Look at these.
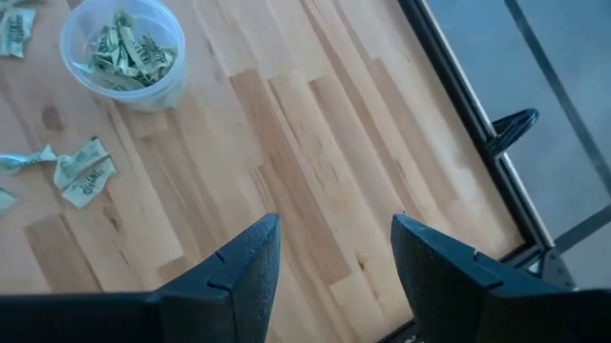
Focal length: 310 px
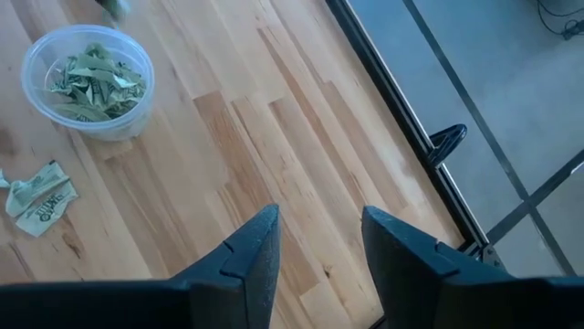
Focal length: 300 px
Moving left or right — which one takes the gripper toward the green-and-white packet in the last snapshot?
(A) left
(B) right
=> A
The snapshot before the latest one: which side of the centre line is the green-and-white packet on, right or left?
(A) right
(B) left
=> B
